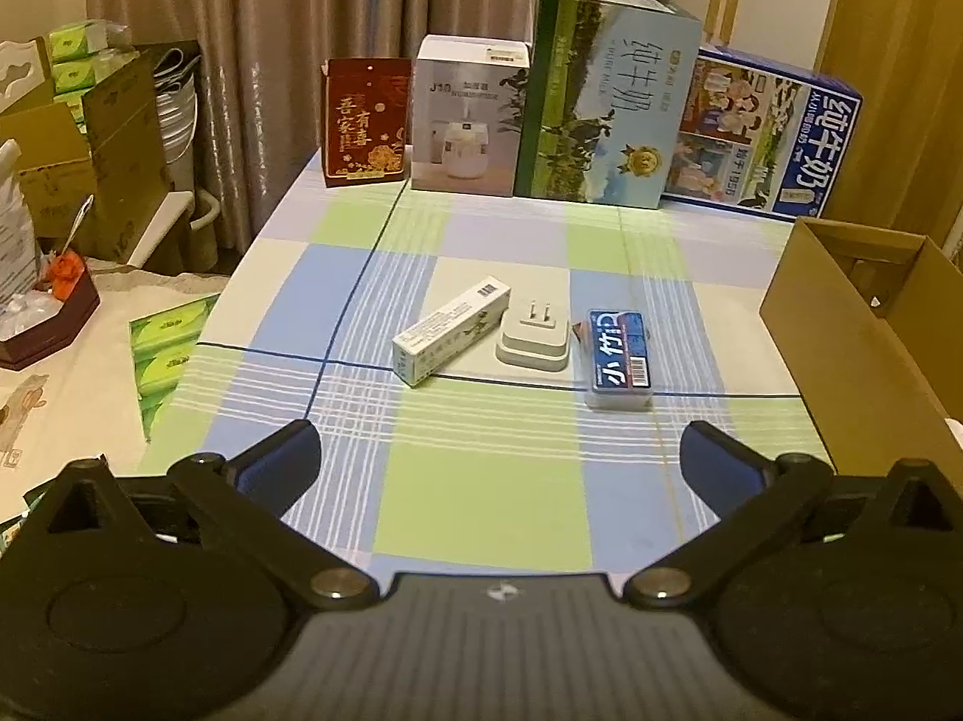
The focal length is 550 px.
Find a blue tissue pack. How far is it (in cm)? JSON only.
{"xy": [620, 359], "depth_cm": 44.9}
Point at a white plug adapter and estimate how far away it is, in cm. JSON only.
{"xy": [535, 337], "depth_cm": 47.0}
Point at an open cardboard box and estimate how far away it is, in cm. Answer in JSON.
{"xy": [908, 340], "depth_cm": 53.9}
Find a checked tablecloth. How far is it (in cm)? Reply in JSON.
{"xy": [487, 488], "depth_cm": 37.6}
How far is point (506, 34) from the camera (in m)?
1.410
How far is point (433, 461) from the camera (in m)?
0.390
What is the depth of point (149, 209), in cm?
114.2
